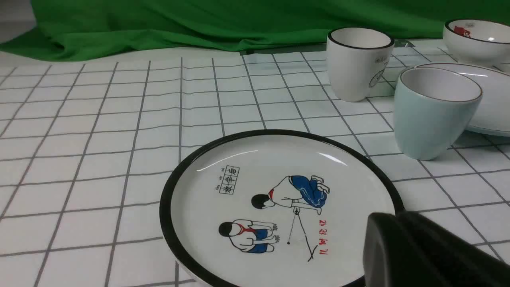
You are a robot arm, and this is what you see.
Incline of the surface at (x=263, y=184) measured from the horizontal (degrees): 2°
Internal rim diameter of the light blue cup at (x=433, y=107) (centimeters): 7cm
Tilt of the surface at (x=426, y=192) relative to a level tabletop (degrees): 0°
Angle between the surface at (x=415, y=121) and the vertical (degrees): 12°
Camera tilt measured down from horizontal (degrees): 36°
